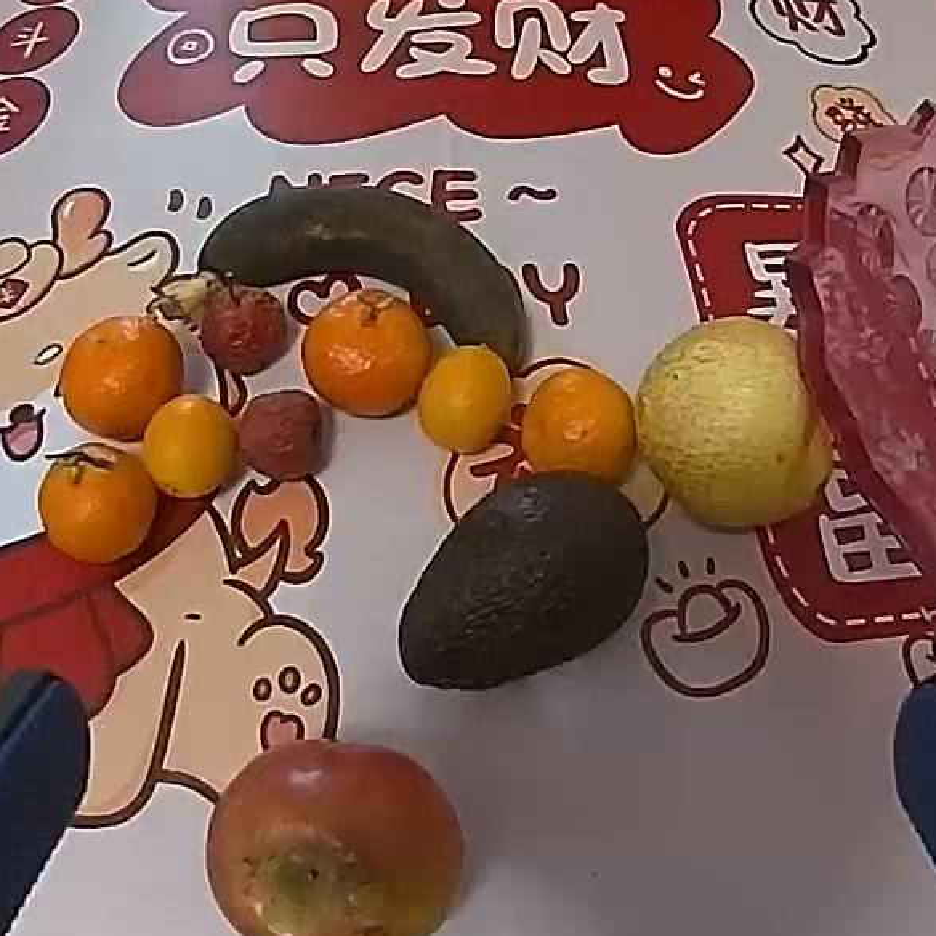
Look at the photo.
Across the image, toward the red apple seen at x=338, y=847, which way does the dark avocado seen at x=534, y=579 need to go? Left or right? left
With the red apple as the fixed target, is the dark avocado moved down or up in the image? down
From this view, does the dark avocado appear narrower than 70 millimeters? yes
